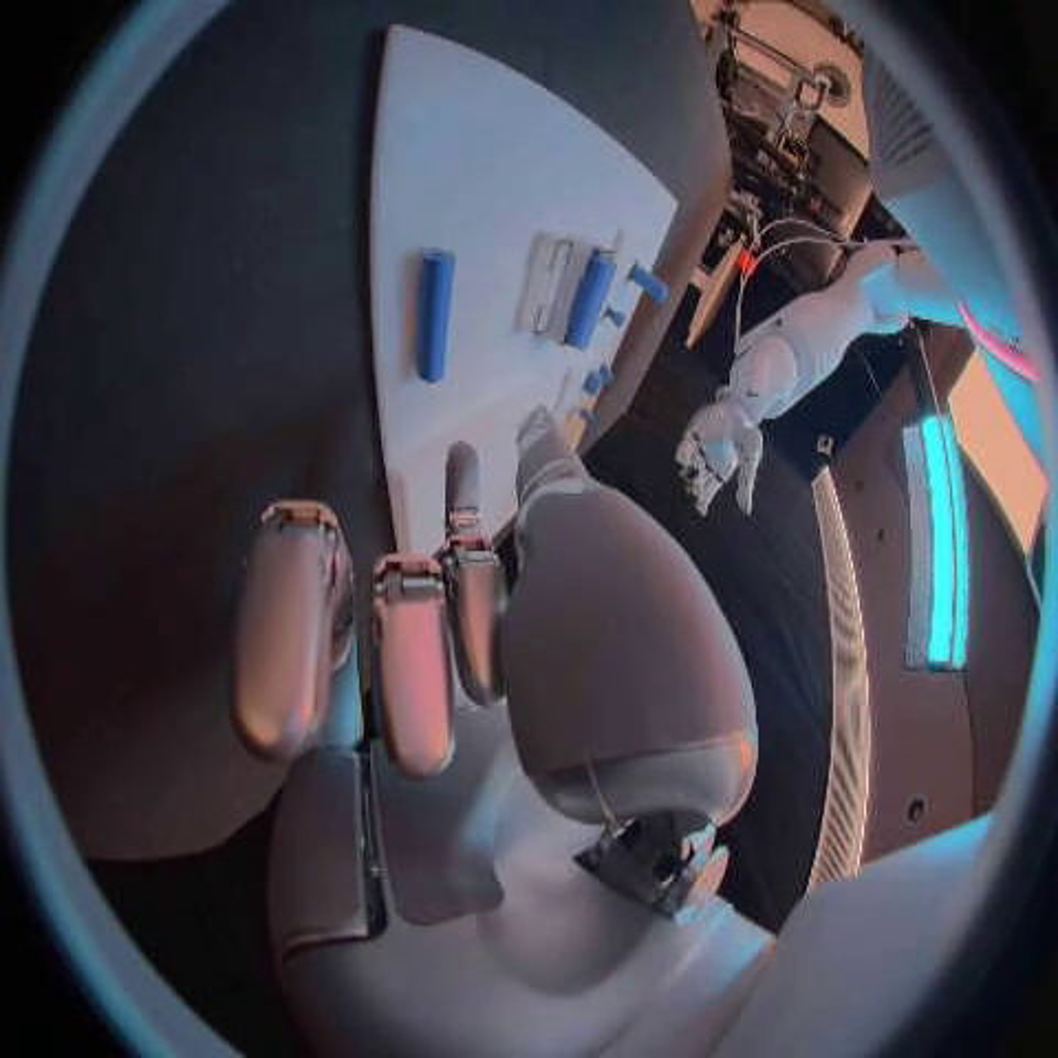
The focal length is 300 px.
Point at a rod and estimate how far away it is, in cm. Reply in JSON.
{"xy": [435, 316], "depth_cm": 11.3}
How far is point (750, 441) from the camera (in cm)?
34.1
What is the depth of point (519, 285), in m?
0.164
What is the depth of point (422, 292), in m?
0.108
